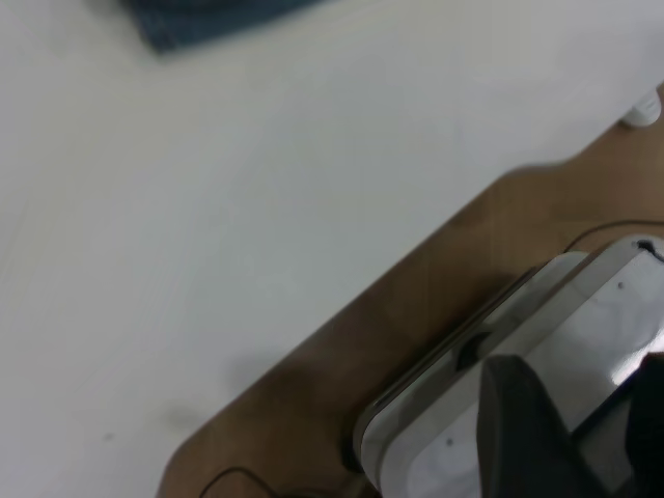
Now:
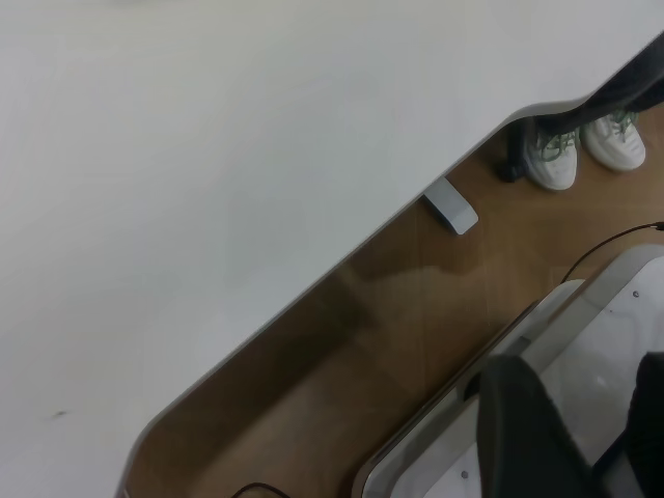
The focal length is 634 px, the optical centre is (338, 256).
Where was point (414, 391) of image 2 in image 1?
[417, 339]
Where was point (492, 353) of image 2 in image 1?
[487, 321]
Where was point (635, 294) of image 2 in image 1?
[620, 285]
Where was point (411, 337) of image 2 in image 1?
[416, 289]
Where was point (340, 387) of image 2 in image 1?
[348, 333]
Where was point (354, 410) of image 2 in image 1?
[360, 354]
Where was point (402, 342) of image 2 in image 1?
[407, 293]
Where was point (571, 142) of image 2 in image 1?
hidden
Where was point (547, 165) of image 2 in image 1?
hidden
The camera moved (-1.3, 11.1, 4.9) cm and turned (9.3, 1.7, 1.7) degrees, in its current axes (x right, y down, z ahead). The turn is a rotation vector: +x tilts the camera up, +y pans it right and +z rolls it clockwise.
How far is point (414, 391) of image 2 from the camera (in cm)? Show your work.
In image 1: (417, 339)
Lens distortion: small
With the camera's turn undone = (417, 339) rotated by (-9.3, -1.7, -1.7) degrees = (404, 444)
Shift in y = 444 − 391 = 53 px
Pixels from centre = 444 − 256 = 188 px
Depth = (focal length × move down − pixels from centre × move ahead) ÷ shift = (634 × 11.1 − 188 × 4.9) ÷ 53 = (7037.4 − 921.2) ÷ 53 = 6116.2 ÷ 53 = 115.4 cm
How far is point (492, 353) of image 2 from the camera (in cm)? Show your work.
In image 1: (487, 321)
Lens distortion: small
With the camera's turn undone = (487, 321) rotated by (-9.3, -1.7, -1.7) degrees = (475, 423)
Shift in y = 423 − 353 = 70 px
Pixels from centre = 423 − 256 = 167 px
Depth = (focal length × move down − pixels from centre × move ahead) ÷ shift = (634 × 11.1 − 167 × 4.9) ÷ 70 = (7037.4 − 818.3) ÷ 70 = 6219.1 ÷ 70 = 88.8 cm
